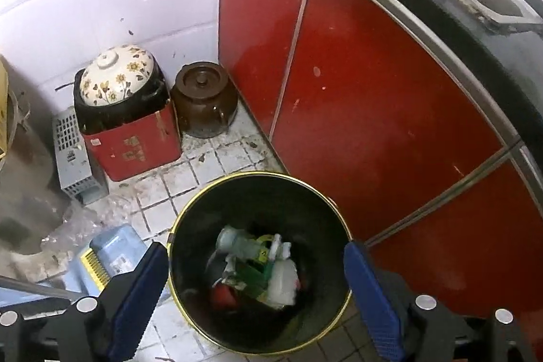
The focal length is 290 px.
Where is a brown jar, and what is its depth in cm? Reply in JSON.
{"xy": [203, 103], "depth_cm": 85.7}
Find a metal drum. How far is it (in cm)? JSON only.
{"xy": [3, 189], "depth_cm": 52.9}
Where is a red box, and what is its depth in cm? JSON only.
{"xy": [136, 147], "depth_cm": 80.2}
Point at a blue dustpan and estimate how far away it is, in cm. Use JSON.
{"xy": [108, 256], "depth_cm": 76.4}
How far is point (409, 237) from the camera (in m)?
0.447
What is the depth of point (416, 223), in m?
0.419
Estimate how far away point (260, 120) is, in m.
0.890
